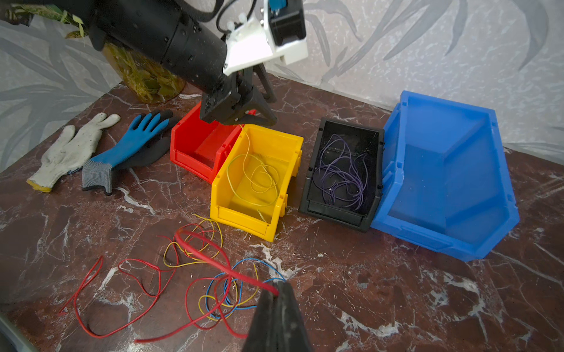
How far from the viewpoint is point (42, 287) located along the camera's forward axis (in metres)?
0.332

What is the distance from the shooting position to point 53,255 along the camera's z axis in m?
0.357

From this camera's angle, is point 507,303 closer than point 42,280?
Yes

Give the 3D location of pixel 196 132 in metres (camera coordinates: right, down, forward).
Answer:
(-0.178, -0.094, 0.442)

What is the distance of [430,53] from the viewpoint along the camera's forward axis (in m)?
0.428

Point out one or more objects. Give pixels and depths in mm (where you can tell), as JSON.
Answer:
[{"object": "yellow bin", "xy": [253, 213]}, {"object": "red cable", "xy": [213, 261]}, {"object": "marble tabletop", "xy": [396, 289], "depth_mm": 321}]

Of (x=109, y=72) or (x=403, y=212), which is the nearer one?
(x=403, y=212)

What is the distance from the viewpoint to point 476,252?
28.8 cm

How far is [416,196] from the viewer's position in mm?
394

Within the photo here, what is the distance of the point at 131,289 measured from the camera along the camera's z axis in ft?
1.079

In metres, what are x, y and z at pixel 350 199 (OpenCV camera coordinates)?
(0.148, 0.041, 0.393)

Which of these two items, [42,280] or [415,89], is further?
[415,89]

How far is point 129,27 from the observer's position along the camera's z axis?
0.167 meters

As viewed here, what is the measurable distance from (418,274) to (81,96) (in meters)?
0.925

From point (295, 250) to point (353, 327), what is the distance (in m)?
0.132

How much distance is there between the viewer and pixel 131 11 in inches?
6.37

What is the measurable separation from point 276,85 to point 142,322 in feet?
1.865

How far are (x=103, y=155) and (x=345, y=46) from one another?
0.610m
